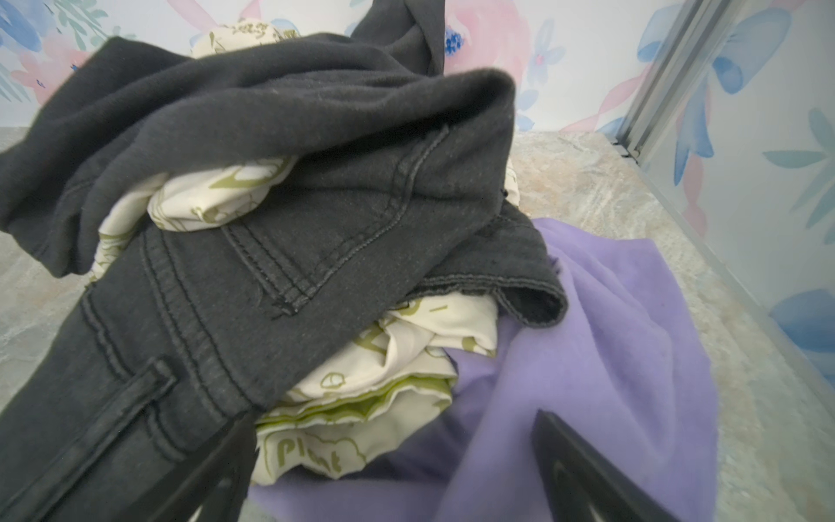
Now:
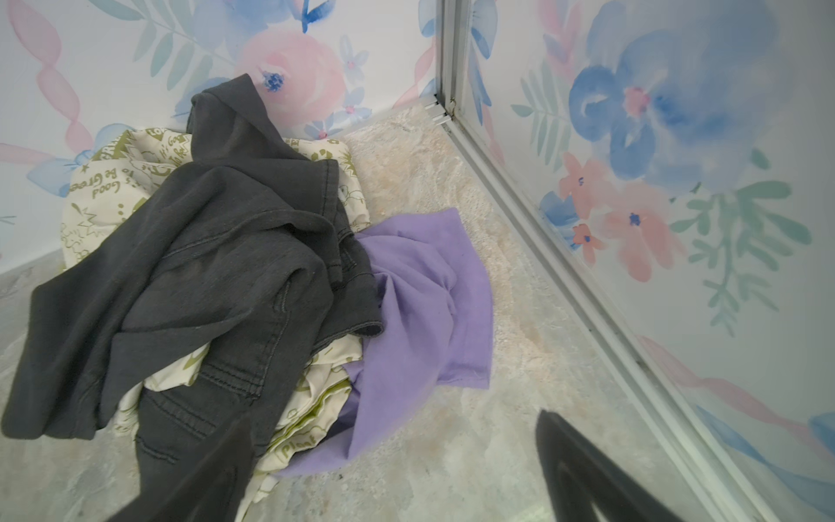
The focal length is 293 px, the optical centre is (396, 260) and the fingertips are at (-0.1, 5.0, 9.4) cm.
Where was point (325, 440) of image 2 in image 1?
[360, 478]
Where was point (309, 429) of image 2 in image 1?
[338, 439]
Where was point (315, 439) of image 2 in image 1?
[340, 464]
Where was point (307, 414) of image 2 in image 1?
[353, 402]
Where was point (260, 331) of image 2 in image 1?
[345, 221]
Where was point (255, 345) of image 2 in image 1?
[328, 233]
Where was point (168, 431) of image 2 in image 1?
[131, 293]
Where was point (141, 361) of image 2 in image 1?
[165, 137]
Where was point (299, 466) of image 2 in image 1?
[290, 499]
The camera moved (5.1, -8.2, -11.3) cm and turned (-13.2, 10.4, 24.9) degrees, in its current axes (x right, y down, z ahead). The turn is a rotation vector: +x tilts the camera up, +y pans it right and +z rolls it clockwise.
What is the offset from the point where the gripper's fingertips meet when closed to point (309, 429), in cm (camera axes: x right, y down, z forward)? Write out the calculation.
In image 1: (338, 439)
Lens distortion: small, but non-square pixels can throw off triangulation
Estimated depth ≈ 24.3 cm
Right of the camera ≈ -7.1 cm
Down from the camera ≈ 13.1 cm
Offset = (right, down, depth) - fingertips = (-7.1, 13.1, 24.3) - (-0.1, 5.0, 9.4) = (-7.0, 8.1, 14.9) cm
Would closing now pinch that exact spot? no
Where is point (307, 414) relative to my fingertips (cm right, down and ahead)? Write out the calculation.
In image 1: (353, 402)
Lens distortion: small, but non-square pixels can throw off triangulation
Estimated depth ≈ 23.3 cm
Right of the camera ≈ -7.0 cm
Down from the camera ≈ 11.5 cm
Offset = (right, down, depth) - fingertips = (-7.0, 11.5, 23.3) - (-0.1, 5.0, 9.4) = (-6.9, 6.5, 13.9) cm
Would closing now pinch that exact spot? no
